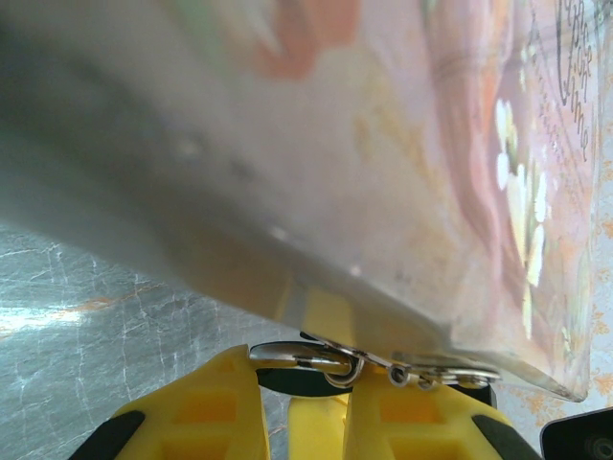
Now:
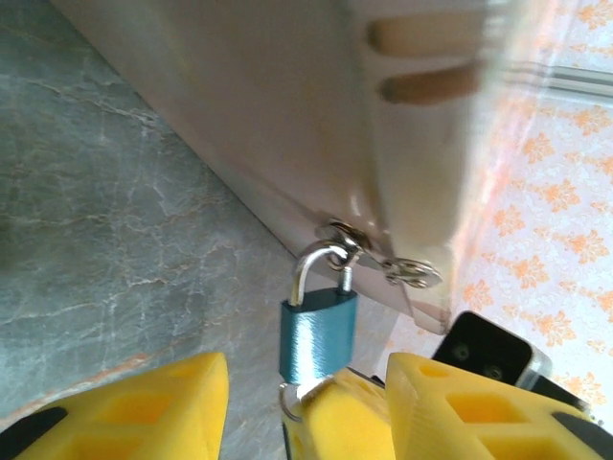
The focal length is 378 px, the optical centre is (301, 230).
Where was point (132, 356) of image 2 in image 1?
[94, 298]
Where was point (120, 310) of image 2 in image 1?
[67, 258]
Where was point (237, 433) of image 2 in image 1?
hidden
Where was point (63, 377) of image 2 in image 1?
[23, 310]
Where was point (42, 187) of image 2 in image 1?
out of view
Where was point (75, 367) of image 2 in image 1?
[32, 303]
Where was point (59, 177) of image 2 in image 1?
out of view
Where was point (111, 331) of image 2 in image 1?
[63, 275]
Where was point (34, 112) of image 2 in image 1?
out of view
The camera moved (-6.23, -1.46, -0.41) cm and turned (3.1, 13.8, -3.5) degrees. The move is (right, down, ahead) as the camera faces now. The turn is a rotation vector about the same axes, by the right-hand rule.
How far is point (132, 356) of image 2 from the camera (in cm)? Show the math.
Same point in image 1: (94, 298)
Lens distortion: small
Corrected for the turn = (94, 298) rotated by (-3.1, -13.8, 3.5) degrees = (-55, 316)
Shift in x = -55 - 132 = -187 px
Pixels from centre = -55 - 301 = -356 px
Depth = (focal length * move right - pixels from centre * move ahead) / shift = (378 * (-6.23) - (-356) * (-0.41)) / (-187) = (-2354.94 - 145.96) / (-187) = -2500.9 / (-187) = 13.4 cm
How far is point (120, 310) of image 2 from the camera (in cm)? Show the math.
Same point in image 1: (67, 258)
Lens distortion: small
Corrected for the turn = (67, 258) rotated by (-3.1, -13.8, 3.5) degrees = (-89, 266)
Shift in x = -89 - 120 = -209 px
Pixels from centre = -89 - 301 = -390 px
Depth = (focal length * move right - pixels from centre * move ahead) / shift = (378 * (-6.23) - (-390) * (-0.41)) / (-209) = (-2354.94 - 159.9) / (-209) = -2514.84 / (-209) = 12.0 cm
